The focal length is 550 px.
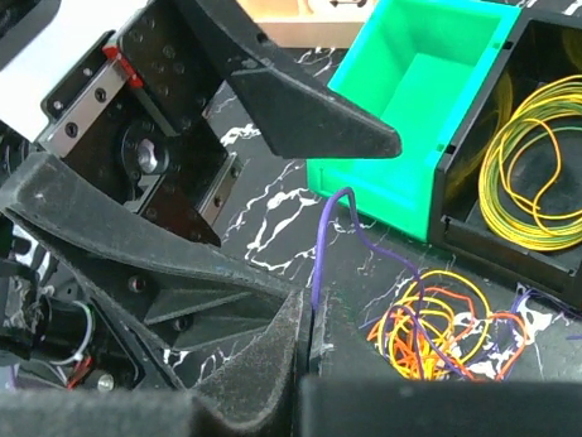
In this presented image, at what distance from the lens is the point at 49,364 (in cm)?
56.5

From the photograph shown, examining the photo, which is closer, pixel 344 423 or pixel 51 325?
pixel 344 423

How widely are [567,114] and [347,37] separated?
0.757ft

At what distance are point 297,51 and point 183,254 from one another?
443 mm

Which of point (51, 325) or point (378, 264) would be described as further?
point (51, 325)

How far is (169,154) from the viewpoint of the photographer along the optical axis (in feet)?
0.833

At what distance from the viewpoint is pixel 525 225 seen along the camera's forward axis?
39.1cm

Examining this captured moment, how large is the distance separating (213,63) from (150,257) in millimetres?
109

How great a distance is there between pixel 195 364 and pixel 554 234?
33.1cm

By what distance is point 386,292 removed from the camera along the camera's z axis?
0.444m

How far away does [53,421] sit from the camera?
33 mm

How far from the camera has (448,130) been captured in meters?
0.382

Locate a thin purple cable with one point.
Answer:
(320, 244)

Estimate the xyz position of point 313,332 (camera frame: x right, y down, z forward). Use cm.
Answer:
(0.5, 2.3, 10.8)

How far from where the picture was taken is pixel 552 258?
38.2cm

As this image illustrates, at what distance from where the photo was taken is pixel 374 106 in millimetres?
492

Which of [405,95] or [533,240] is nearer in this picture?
[533,240]

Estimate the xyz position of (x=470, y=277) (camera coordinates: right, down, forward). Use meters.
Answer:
(0.140, 0.046, 0.414)
